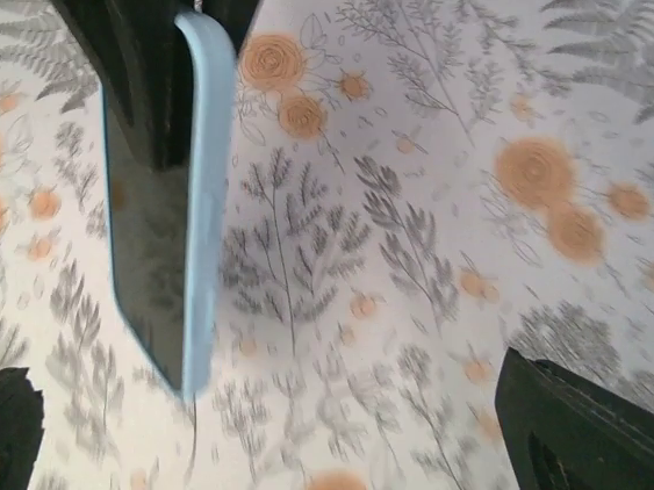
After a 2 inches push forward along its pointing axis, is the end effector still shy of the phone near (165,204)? Yes.
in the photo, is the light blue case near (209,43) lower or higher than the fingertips The light blue case near (209,43) is higher in the photo.
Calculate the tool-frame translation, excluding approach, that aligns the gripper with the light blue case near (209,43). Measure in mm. It's 18 millimetres to the left and 57 millimetres up in the gripper's frame.
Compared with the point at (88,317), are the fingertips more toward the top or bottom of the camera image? The fingertips are closer to the bottom edge than the point at (88,317).
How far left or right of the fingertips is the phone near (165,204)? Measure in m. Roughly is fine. Roughly 0.04 metres to the left.
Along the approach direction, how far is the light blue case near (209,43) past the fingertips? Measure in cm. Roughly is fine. It's 6 centimetres.
